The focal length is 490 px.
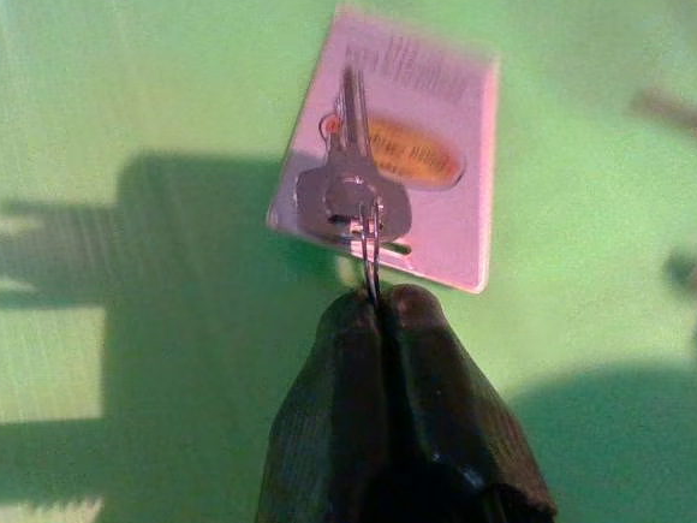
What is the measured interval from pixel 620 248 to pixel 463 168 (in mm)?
49

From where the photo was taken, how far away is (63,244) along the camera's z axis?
0.10m

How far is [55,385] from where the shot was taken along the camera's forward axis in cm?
9.5

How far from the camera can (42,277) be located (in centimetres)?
10.0

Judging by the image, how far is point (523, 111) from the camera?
141 mm

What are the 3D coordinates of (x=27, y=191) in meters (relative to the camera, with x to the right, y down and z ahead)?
(-0.070, -0.015, 0.104)

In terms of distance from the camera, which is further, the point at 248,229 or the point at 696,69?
the point at 696,69

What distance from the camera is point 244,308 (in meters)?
0.10

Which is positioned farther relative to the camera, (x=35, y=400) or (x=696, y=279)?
(x=696, y=279)

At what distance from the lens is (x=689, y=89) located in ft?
0.54

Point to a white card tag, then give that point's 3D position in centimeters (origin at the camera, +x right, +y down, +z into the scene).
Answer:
(426, 155), at (2.0, -2.7, 12.6)

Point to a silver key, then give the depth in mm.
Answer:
(347,190), 110 mm

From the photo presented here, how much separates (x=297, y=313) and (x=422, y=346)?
37 millimetres

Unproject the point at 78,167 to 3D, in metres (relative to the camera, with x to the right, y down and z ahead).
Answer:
(-0.061, -0.021, 0.109)

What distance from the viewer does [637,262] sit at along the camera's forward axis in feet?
0.44

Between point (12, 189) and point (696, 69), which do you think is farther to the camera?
point (696, 69)

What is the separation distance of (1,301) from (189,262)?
0.04 meters

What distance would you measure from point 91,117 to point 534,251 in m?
0.11

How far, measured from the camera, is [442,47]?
0.465 feet
